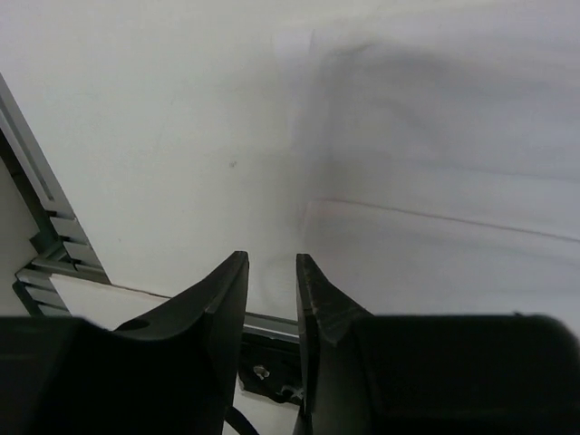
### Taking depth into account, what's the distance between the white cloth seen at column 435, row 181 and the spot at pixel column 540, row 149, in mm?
~45 millimetres.

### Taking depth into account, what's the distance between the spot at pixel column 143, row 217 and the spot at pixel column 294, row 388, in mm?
~201 millimetres.

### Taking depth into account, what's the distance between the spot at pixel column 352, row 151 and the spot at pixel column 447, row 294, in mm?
~107 millimetres.

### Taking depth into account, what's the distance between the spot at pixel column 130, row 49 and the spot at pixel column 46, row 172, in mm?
~167 millimetres.

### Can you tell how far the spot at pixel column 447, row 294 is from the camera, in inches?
~8.5 inches.

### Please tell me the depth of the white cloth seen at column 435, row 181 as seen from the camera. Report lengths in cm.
~17.7 centimetres.

